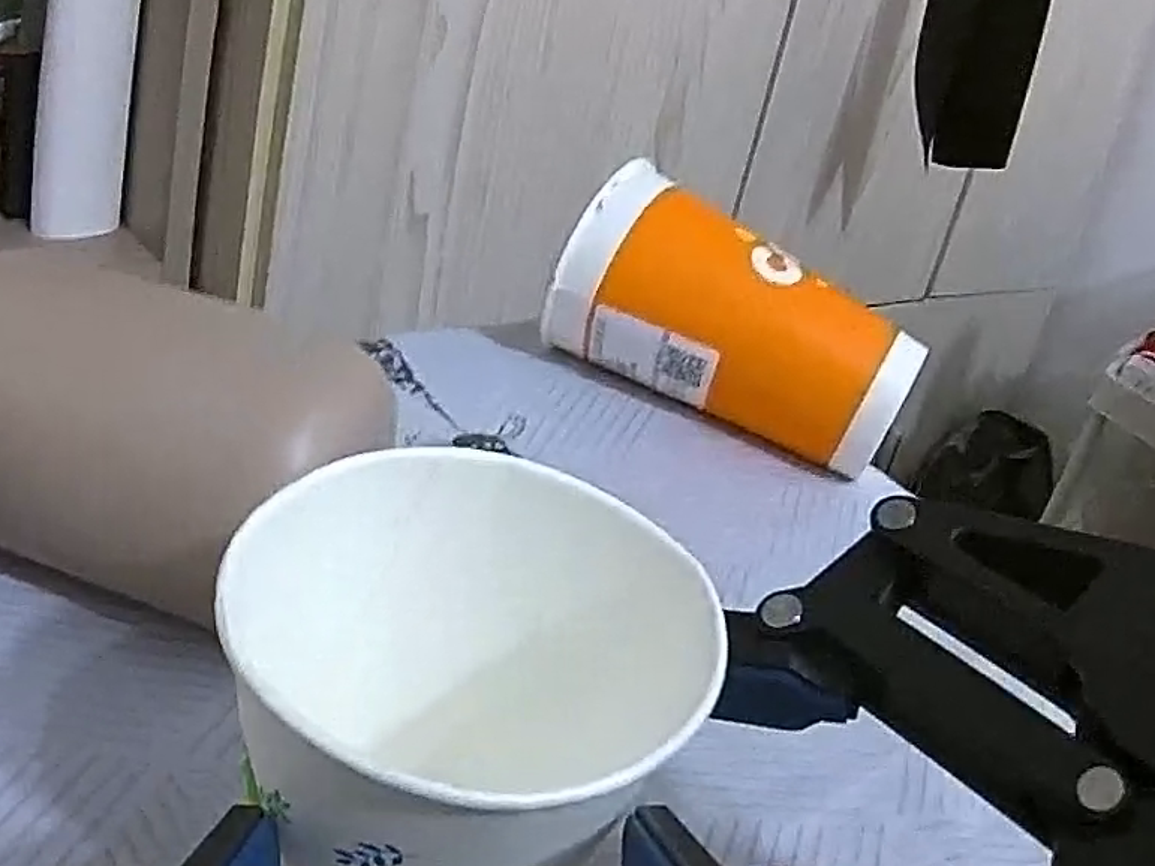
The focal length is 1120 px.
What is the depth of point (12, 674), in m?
0.247
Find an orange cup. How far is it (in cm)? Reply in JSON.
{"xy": [665, 289], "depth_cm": 39.5}
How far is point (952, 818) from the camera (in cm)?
26.9
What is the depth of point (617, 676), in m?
0.171
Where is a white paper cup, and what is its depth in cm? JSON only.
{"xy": [466, 648], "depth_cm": 18.4}
